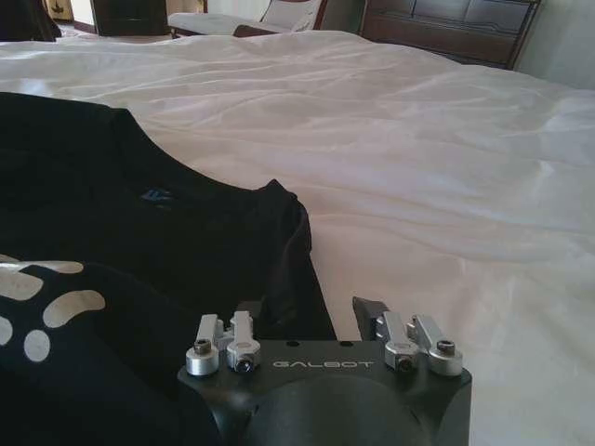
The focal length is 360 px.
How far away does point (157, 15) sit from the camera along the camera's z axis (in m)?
4.461

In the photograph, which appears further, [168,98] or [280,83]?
[280,83]

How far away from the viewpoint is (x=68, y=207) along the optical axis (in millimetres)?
294

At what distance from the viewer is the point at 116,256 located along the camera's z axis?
25.3 cm

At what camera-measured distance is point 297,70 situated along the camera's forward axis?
785 mm

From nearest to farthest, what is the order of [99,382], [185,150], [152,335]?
[99,382] < [152,335] < [185,150]

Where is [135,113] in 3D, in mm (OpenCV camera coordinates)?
(-206, -145, 472)

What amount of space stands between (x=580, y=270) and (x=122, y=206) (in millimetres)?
383

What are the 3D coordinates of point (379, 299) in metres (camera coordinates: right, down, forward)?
(0.060, 0.052, 0.252)

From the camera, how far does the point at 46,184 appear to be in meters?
0.312

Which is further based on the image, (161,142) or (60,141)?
(161,142)

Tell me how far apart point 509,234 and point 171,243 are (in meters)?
0.302

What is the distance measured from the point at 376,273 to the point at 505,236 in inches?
6.02

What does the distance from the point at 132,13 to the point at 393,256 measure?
16.718 ft

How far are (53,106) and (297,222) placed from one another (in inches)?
10.18

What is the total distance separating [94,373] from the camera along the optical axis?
0.156 metres

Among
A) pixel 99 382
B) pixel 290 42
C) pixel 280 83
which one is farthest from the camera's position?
pixel 290 42

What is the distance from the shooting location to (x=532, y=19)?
2.192 metres

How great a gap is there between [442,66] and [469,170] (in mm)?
794

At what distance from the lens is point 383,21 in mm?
2664

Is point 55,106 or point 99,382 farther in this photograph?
point 55,106

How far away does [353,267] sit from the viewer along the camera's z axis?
27.6 cm

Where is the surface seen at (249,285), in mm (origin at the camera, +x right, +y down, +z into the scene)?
(-29, 40, 241)
